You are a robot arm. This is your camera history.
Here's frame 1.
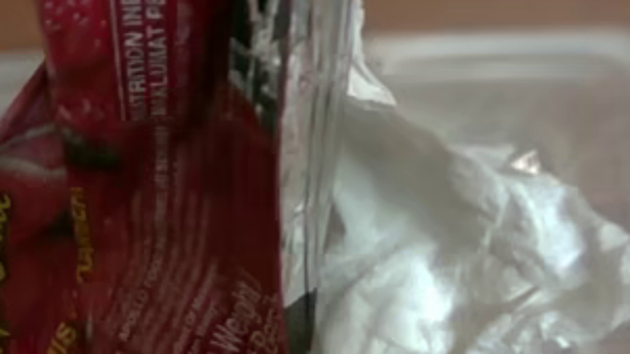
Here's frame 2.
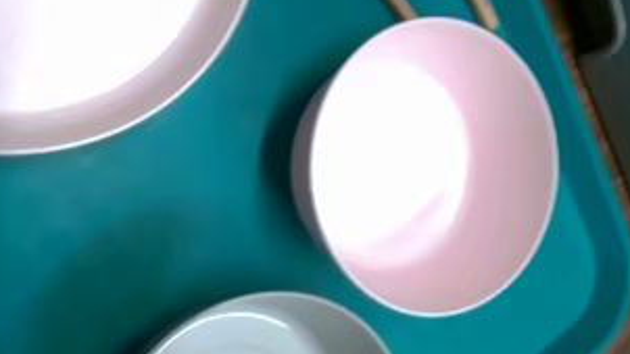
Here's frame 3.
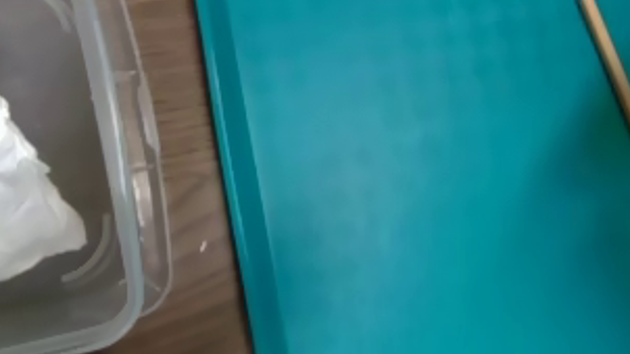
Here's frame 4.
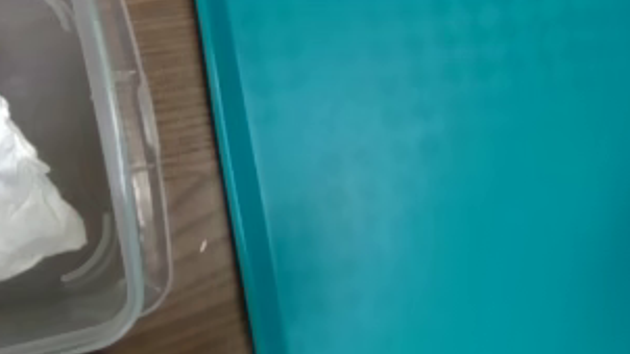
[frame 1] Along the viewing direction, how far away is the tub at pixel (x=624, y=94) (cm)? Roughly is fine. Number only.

27

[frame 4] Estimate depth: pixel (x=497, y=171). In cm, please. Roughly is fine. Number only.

36

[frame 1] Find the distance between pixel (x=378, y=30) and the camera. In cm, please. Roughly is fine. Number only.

28

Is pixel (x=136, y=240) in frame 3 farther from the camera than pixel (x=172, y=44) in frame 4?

No

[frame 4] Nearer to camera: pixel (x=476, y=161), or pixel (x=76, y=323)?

pixel (x=76, y=323)

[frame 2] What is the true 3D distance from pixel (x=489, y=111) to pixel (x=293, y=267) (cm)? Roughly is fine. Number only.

11

